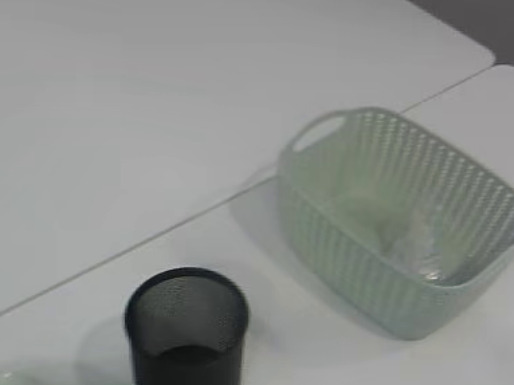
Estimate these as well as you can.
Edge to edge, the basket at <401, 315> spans 0.178m.
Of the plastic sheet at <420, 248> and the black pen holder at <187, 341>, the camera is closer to the black pen holder.
